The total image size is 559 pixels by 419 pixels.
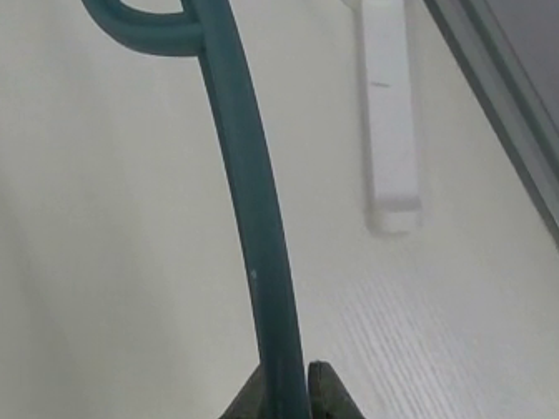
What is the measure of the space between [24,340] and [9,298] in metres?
0.03

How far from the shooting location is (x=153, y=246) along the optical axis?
430 mm

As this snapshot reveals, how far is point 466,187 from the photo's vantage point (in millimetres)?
437

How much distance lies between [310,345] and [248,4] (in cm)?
23.9

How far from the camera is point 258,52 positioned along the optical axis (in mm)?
462

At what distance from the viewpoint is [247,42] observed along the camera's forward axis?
0.46 m

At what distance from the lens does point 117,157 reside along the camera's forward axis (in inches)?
17.53

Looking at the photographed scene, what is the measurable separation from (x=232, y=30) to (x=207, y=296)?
1.065 ft

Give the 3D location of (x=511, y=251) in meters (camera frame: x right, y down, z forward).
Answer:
(0.154, 0.028, 0.426)

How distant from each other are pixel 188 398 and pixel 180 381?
12 mm

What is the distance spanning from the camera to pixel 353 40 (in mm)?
464

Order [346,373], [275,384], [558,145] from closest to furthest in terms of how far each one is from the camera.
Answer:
[275,384]
[346,373]
[558,145]

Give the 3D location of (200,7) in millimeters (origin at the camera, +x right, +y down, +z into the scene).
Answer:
(-13, -32, 111)

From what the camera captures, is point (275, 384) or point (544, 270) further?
point (544, 270)

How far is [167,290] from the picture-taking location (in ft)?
1.39

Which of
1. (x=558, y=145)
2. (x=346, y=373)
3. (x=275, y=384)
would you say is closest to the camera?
(x=275, y=384)

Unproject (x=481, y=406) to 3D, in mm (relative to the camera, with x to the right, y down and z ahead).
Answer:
(130, 126, 402)

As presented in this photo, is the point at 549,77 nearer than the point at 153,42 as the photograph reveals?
No

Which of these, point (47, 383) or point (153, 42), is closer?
point (153, 42)

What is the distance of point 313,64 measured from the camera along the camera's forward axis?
46.0 cm

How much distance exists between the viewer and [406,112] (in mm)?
430

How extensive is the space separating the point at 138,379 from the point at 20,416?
77mm

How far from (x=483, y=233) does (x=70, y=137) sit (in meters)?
0.28
